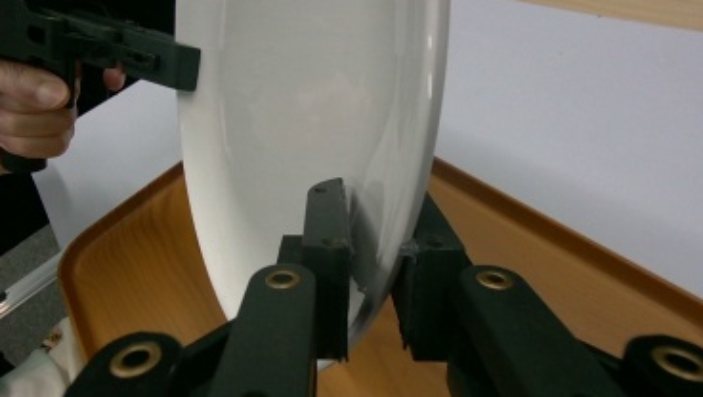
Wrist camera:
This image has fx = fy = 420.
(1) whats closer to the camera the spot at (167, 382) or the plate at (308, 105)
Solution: the spot at (167, 382)
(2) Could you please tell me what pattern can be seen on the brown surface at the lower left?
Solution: Wood grain
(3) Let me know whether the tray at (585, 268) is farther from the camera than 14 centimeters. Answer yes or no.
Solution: yes
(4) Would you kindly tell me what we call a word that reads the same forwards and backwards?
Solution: A palindrome
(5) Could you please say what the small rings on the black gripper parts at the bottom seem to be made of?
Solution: They seem to be made of a brass-coloured metal.
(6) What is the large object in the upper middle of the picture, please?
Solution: A white plate
